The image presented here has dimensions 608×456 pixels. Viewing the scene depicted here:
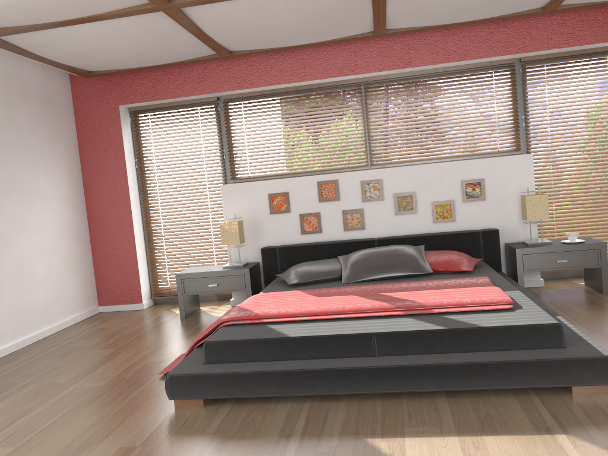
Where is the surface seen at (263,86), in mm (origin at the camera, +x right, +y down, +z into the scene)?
(-388, -1365, 5095)

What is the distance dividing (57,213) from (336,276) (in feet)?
9.04

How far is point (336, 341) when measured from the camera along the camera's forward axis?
2744 millimetres

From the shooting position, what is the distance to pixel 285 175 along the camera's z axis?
209 inches

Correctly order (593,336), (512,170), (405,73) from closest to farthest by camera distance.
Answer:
1. (593,336)
2. (512,170)
3. (405,73)

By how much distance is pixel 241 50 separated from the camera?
4.79 metres

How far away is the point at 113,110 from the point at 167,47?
4.47ft

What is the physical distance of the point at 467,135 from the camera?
16.5 feet

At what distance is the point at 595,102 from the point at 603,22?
688 millimetres

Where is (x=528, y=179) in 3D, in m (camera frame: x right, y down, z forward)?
(2.00, -0.44, 4.71)

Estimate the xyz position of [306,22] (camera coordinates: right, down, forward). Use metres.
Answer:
(0.02, -1.54, 3.96)

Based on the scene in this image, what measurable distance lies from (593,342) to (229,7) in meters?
3.01

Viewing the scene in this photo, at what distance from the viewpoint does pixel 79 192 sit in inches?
212

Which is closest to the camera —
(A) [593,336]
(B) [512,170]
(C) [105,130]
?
(A) [593,336]

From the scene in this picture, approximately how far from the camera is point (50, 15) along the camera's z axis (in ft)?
11.1

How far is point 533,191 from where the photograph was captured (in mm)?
4510

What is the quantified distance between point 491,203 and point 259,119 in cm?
238

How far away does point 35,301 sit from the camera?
15.1ft

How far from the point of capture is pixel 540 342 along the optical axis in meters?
2.59

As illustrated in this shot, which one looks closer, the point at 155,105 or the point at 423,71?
the point at 423,71

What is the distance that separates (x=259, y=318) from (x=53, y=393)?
4.36ft

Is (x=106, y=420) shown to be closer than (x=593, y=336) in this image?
Yes

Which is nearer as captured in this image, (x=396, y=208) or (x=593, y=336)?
(x=593, y=336)
